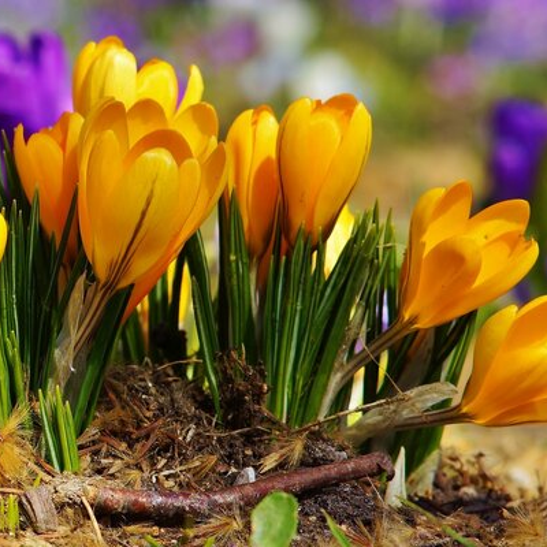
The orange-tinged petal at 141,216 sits 0.464 m from the camera.
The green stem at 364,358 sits 0.516 m from the camera.
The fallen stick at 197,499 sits 0.491 m from the camera.
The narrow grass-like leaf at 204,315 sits 0.518 m from the camera.
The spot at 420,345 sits 0.526 m from the camera.
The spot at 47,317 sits 0.502 m from the camera.
